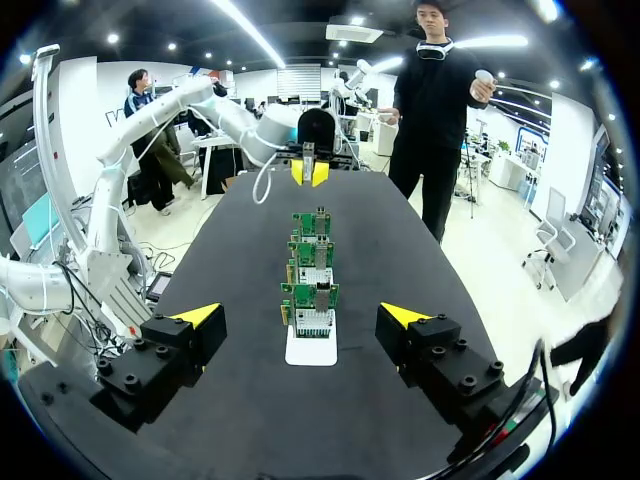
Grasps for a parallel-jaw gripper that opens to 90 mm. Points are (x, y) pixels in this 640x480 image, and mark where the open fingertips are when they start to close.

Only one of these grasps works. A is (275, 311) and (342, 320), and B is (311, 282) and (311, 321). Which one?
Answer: B

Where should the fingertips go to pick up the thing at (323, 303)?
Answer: [[278, 297], [342, 300]]

